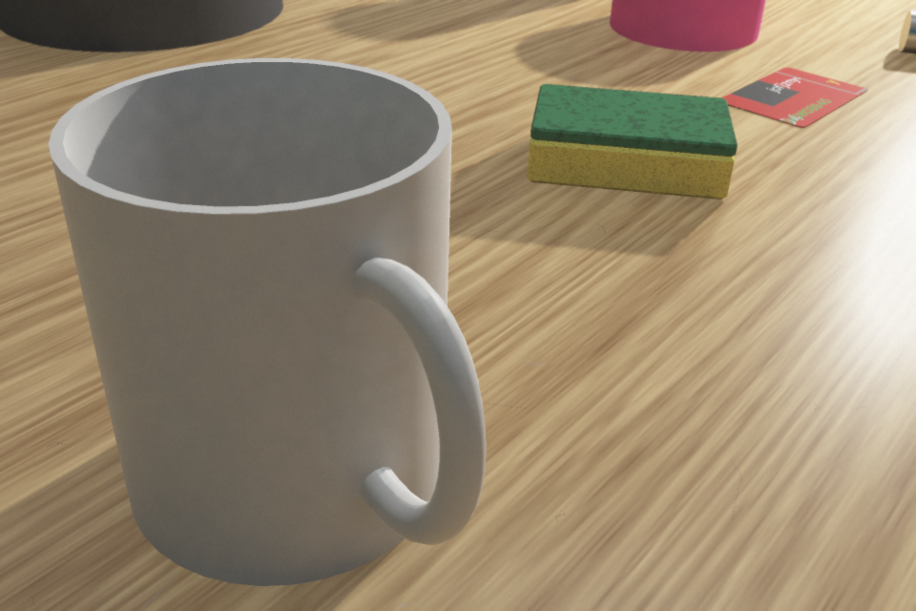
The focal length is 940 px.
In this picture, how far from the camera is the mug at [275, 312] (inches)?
7.7 inches
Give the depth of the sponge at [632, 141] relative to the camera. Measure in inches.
16.7 inches
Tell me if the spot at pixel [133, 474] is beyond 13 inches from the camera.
no
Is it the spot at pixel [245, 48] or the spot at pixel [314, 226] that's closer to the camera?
the spot at pixel [314, 226]
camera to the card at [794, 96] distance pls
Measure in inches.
21.5 inches
